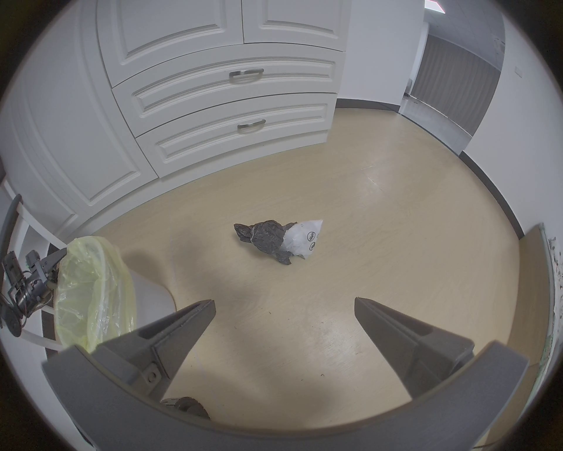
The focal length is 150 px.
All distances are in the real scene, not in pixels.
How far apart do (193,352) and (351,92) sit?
6.154 feet

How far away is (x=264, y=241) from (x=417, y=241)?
1.726 ft

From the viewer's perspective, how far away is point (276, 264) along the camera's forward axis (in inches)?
15.53

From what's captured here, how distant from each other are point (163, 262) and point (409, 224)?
33.53 inches

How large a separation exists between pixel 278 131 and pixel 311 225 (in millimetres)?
443

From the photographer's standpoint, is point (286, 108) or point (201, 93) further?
point (286, 108)

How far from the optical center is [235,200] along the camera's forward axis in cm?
51.5

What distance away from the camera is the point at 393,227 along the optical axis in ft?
1.497

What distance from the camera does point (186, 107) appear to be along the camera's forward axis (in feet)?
1.118

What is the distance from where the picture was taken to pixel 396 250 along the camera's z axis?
16.20 inches

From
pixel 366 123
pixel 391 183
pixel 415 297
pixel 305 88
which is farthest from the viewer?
pixel 366 123

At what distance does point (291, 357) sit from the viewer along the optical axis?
27.5 cm

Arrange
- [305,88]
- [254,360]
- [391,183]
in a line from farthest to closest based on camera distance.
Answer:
[391,183], [305,88], [254,360]

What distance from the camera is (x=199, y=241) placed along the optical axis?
428 millimetres

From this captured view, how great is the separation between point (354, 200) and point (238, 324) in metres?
0.529

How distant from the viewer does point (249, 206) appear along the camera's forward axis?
498mm

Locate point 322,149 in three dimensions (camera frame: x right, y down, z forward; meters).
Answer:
(0.205, -0.381, 0.699)

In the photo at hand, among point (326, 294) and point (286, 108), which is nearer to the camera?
point (326, 294)

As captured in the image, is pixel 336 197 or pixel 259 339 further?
pixel 336 197

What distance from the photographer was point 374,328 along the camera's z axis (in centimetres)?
6.6

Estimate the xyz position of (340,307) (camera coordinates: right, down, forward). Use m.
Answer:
(0.146, 0.202, 0.333)

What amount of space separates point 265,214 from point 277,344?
360 millimetres

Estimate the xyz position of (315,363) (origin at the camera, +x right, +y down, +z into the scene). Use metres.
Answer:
(0.076, 0.310, 0.266)
